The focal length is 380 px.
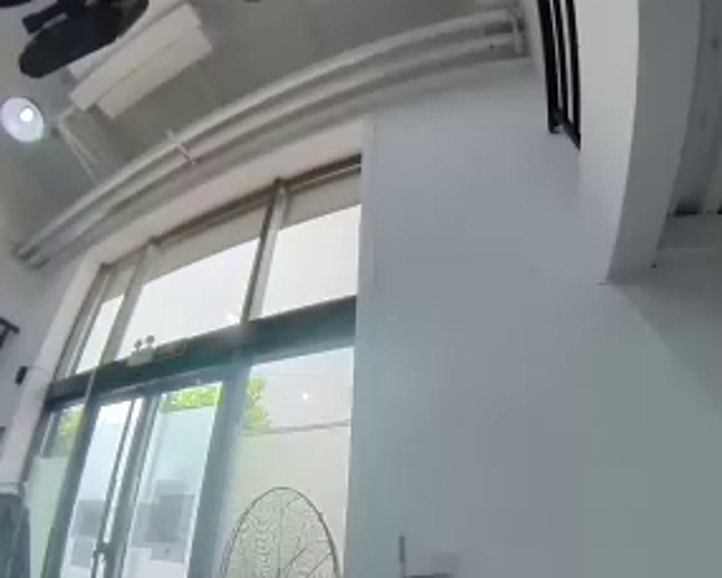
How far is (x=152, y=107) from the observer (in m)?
4.144

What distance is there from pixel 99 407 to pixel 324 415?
227.1cm

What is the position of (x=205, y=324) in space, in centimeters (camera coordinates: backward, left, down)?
(-298.1, 125.9, 24.1)

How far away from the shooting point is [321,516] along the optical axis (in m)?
1.605

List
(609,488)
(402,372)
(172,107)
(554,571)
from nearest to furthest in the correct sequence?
1. (554,571)
2. (609,488)
3. (402,372)
4. (172,107)

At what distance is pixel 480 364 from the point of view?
1.585 meters

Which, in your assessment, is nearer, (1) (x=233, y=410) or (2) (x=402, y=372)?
(2) (x=402, y=372)

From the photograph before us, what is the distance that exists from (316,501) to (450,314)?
114.0cm

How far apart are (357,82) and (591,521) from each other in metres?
3.782

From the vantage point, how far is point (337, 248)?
3057mm

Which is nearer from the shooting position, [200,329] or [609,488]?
[609,488]

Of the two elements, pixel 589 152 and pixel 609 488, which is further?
pixel 589 152

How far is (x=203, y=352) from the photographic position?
2.637 metres

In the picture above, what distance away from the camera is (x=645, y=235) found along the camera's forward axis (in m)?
1.649

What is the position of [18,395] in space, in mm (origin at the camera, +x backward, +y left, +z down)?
(-3019, 3626, 848)

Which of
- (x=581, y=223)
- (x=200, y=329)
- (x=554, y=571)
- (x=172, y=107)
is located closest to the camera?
(x=554, y=571)

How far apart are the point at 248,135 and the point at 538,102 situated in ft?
8.712

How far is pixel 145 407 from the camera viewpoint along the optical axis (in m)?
2.564

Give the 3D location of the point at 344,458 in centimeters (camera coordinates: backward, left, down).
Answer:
(-182.3, 7.2, 85.8)

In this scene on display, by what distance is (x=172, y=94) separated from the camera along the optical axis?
160.17 inches

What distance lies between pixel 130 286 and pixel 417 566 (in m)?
4.127

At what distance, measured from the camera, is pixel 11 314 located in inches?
159.74

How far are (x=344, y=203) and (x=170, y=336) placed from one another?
1908mm
